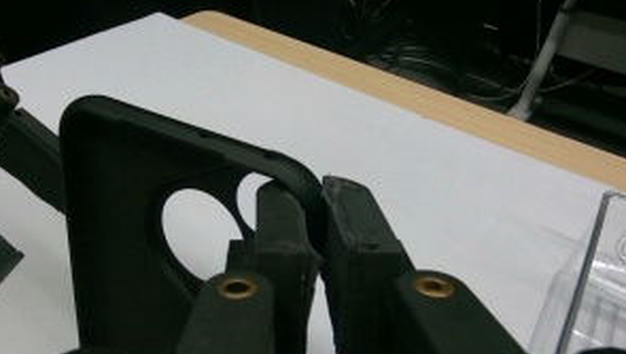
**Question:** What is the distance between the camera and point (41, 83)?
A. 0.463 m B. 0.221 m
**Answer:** A.

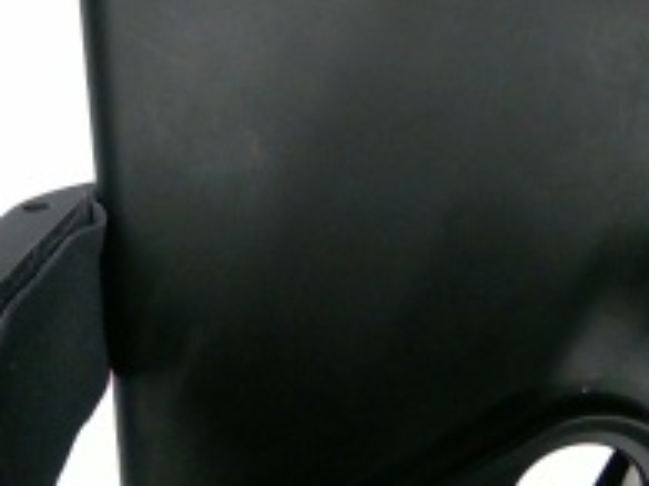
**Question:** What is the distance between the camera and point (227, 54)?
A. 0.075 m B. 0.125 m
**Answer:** A.

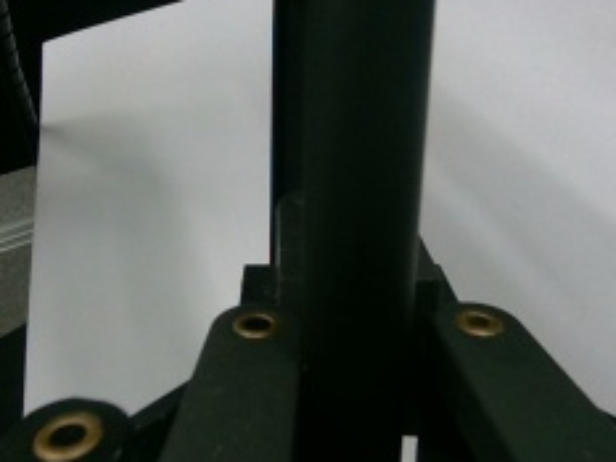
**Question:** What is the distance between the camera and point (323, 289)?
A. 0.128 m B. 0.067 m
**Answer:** B.

